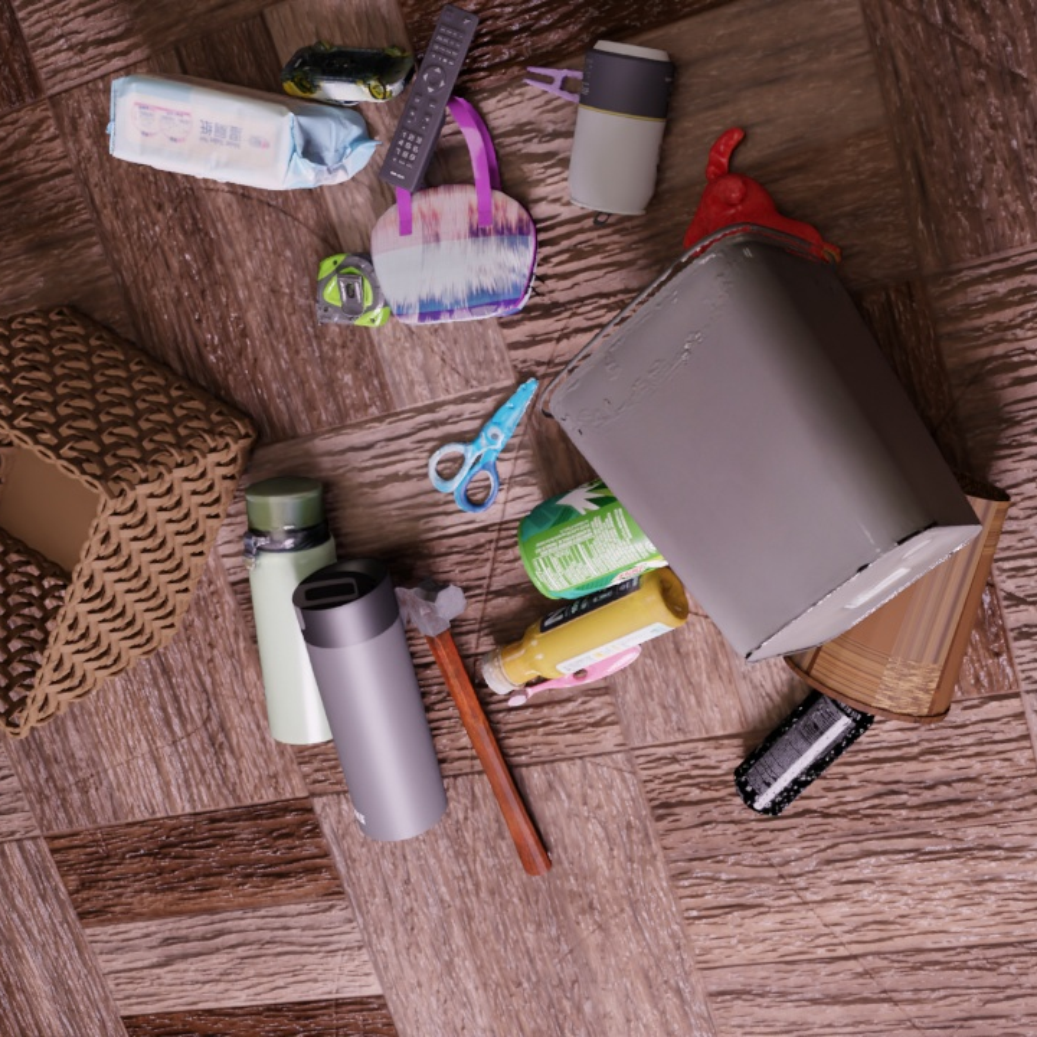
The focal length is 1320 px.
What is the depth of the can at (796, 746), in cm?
107.2
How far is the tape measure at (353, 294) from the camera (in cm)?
107.2
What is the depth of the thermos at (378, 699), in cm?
113.6
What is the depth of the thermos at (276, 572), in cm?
115.5
